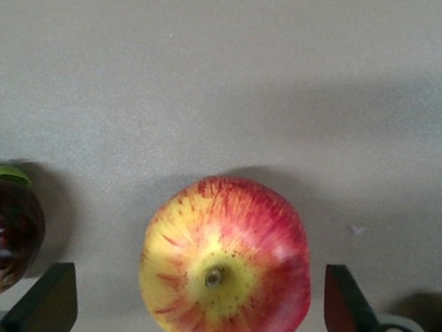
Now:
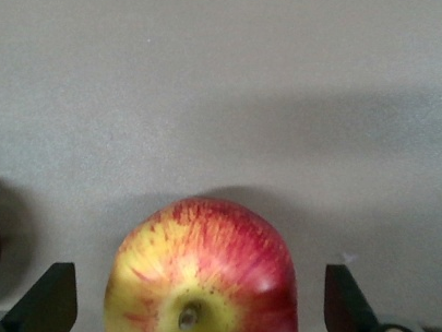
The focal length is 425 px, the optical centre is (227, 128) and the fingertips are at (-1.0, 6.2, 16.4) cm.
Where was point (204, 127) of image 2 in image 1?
[223, 113]
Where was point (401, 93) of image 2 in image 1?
[404, 77]
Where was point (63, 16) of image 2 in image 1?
[92, 16]
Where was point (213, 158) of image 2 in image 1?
[232, 142]
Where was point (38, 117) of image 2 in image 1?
[73, 107]
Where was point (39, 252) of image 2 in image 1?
[78, 228]
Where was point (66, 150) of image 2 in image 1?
[98, 137]
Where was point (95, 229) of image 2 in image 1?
[127, 208]
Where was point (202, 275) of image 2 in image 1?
[224, 240]
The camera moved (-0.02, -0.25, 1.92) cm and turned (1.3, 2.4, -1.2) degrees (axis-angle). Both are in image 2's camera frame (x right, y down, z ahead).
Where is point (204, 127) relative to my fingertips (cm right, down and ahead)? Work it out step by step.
Same point in image 1: (223, 113)
Lens distortion: small
Corrected for the turn = (223, 113) rotated by (-1.3, -2.4, 1.2) degrees = (205, 122)
Disparity in y = 122 - 127 = -5 px, too small to triangulate
Depth ≈ 20.1 cm
Right of the camera = (x - centre x) · depth / focal length = (204 - 227) · 20.1 / 425 = -1.1 cm
Down from the camera = (y - centre y) · depth / focal length = (127 - 128) · 20.1 / 425 = 0.0 cm
From the fingertips = (right, down, depth) - fingertips = (-1.1, 0.0, 20.1) - (-1.0, 6.2, 16.4) = (-0.1, -6.2, 3.7) cm
Is that point where the fingertips would close? no
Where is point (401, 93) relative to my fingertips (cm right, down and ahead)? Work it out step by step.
Same point in image 1: (404, 77)
Lens distortion: small, but the parallax is too slight for a reliable depth
Depth ≈ 19.8 cm
Right of the camera = (x - centre x) · depth / focal length = (401 - 227) · 19.8 / 425 = 8.1 cm
Down from the camera = (y - centre y) · depth / focal length = (93 - 128) · 19.8 / 425 = -1.6 cm
From the fingertips = (right, down, depth) - fingertips = (8.1, -1.6, 19.8) - (-1.0, 6.2, 16.4) = (9.1, -7.8, 3.4) cm
Is that point where the fingertips would close? no
